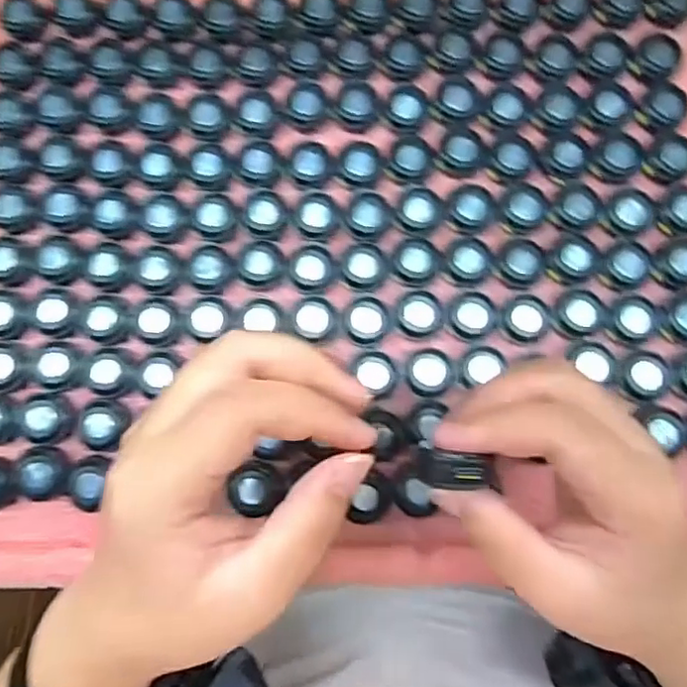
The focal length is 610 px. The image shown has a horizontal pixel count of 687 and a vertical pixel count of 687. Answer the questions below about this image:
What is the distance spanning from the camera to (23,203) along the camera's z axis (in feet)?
1.233

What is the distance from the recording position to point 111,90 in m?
0.381

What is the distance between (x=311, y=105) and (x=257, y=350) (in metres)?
0.222

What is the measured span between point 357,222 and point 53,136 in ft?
0.656

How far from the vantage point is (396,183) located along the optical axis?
363mm

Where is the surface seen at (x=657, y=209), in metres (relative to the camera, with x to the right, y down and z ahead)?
(0.182, -0.077, 0.341)

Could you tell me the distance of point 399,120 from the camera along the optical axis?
0.360 m

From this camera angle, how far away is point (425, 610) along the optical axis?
36.0 centimetres

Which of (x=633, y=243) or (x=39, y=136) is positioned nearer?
(x=633, y=243)

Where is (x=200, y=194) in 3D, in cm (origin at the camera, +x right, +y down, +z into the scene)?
(-8.6, -9.0, 37.1)

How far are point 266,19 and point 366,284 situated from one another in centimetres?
17.6

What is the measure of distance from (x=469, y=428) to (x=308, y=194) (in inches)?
8.18

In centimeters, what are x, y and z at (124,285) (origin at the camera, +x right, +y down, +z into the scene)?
(-13.0, -3.6, 37.3)

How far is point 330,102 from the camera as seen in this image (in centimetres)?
36.5

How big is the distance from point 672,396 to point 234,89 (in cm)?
31.8

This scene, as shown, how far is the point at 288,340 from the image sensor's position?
20.3 centimetres

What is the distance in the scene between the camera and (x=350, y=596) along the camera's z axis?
368 mm

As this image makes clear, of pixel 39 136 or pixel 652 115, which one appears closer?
pixel 652 115

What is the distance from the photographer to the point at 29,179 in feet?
1.264

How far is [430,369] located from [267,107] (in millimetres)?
184
